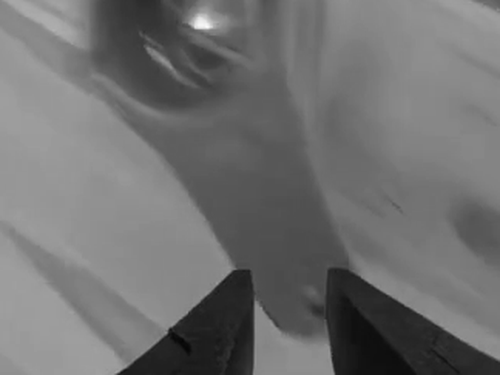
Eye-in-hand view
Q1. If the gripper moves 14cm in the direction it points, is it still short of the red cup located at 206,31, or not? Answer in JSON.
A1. {"answer": false}

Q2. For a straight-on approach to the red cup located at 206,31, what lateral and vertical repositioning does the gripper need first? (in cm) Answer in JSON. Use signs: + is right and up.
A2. {"right_cm": -2.3, "up_cm": 5.2}

